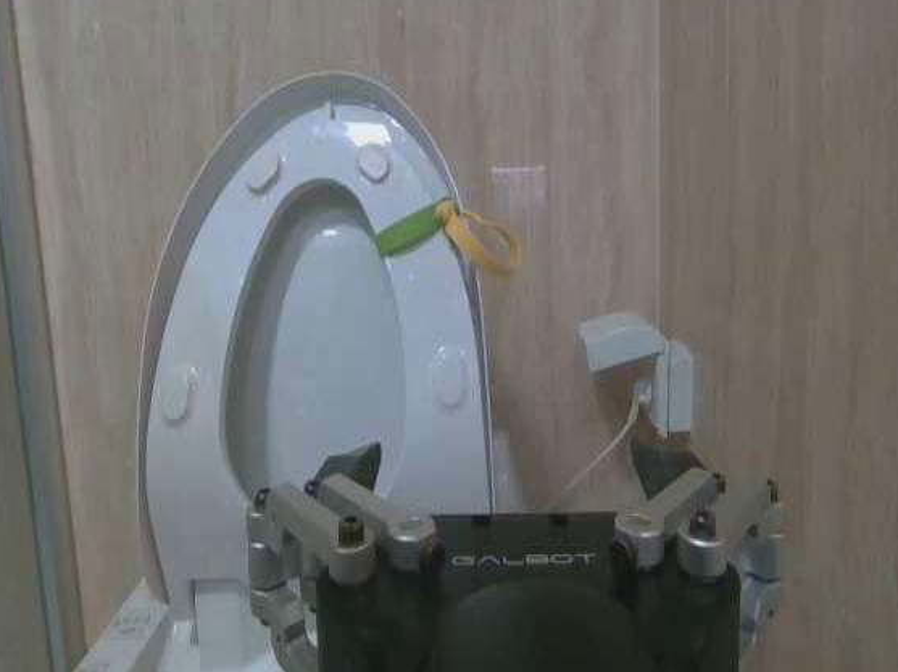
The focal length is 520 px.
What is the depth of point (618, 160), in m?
0.88
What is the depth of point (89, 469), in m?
0.89
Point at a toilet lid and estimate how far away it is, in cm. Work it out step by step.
Position in the image: (299, 347)
Edges: (144, 350), (481, 331)
Size in the image = √((481 − 144)² + (350 − 331)²) = 338 px
Actual size ≈ 36.4 cm
Distance from the camera = focal length × actual size ÷ size in the image = 520 × 36.4 ÷ 338 = 56.0 cm
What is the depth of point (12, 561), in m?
0.85
